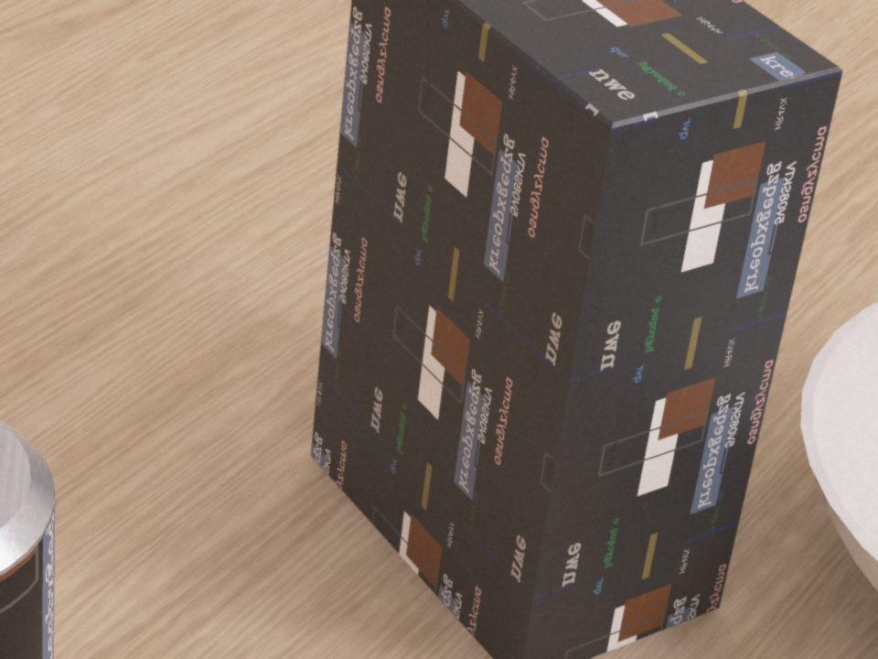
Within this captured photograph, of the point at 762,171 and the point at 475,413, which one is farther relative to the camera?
the point at 475,413

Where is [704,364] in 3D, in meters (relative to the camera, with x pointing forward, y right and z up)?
(0.520, 0.060, -0.008)

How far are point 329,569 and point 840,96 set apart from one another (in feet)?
1.05

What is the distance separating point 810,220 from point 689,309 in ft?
0.80

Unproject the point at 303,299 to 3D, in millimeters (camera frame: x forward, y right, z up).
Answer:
(673, -40, 9)

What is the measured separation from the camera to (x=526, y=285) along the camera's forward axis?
50.1 centimetres

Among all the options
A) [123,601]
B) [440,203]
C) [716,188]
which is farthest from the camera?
[123,601]

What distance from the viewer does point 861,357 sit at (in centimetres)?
60.8

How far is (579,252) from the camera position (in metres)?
0.48

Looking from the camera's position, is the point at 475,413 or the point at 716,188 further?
the point at 475,413

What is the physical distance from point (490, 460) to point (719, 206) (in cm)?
8.5

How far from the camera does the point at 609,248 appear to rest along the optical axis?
0.48 metres

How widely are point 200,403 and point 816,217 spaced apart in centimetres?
22.5

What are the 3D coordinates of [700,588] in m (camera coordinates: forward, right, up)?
(0.569, 0.064, -0.064)

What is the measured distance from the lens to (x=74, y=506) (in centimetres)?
58.6

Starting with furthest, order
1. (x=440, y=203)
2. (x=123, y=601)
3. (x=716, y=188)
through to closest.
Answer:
(x=123, y=601), (x=440, y=203), (x=716, y=188)

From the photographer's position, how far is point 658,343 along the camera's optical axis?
50.6cm

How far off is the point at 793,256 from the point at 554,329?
0.06m

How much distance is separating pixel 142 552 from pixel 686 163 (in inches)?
7.16

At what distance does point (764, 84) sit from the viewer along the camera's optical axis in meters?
0.48

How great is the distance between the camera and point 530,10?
49.7cm

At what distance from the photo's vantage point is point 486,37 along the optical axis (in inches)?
19.32

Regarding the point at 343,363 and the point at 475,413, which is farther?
the point at 343,363
